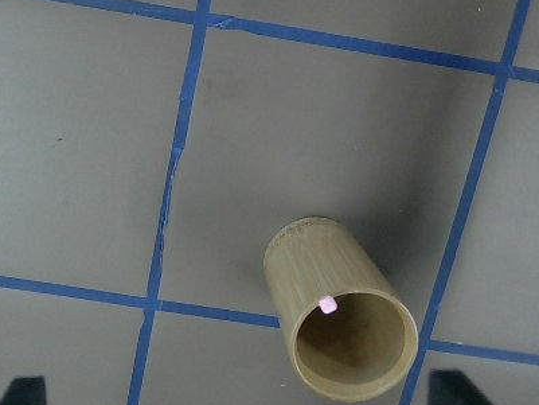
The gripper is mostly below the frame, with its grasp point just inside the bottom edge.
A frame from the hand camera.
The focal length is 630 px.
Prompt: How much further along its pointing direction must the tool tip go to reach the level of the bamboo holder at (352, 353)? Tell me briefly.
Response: About 10.9 inches, forward only.

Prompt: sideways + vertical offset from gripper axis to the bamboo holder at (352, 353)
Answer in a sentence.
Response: The gripper should go 4.2 inches to the right and 4.3 inches down.

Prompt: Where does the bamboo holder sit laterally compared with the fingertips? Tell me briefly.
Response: Close to 4.2 inches to the right.

